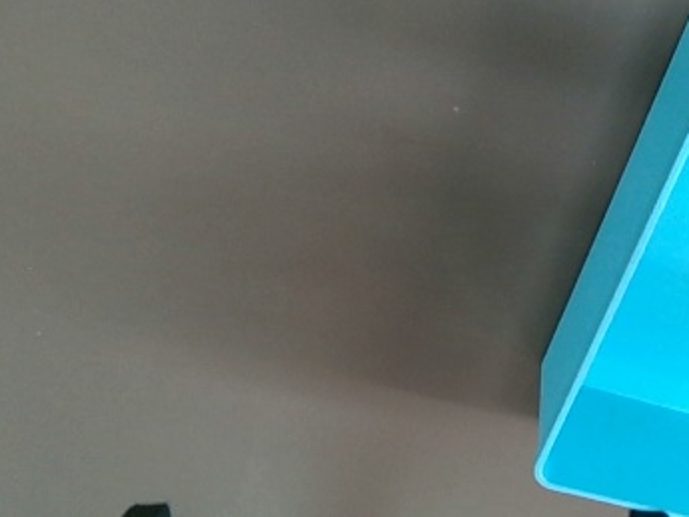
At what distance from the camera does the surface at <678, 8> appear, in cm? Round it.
40 cm

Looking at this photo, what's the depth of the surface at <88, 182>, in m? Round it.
0.51 m

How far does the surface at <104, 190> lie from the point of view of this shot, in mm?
509 mm

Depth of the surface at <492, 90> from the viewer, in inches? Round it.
17 in

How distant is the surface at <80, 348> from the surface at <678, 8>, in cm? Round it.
45 cm

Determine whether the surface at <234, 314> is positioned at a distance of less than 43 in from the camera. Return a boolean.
True

